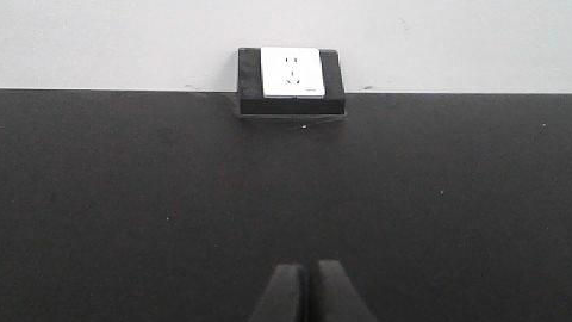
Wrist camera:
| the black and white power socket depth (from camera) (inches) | 31.8 |
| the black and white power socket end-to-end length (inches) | 5.7 |
